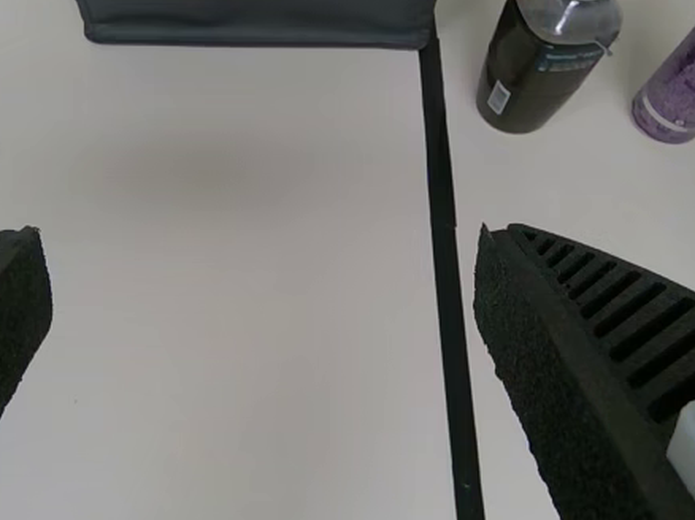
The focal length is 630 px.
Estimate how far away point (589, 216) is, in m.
0.479
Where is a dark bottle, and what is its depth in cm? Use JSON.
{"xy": [552, 30], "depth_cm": 39.6}
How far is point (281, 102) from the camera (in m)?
0.521
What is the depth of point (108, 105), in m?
0.519
